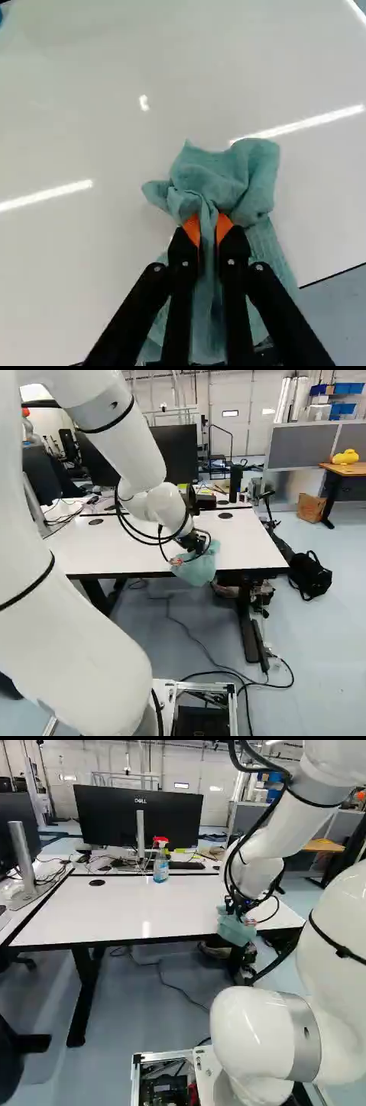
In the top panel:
The camera's distance to the surface at (238, 66) comes out to 262 mm.
The distance between the lens and the surface at (307, 209) is 193 mm.
Relative to the camera, the surface at (18, 305) sits at a depth of 205 mm.
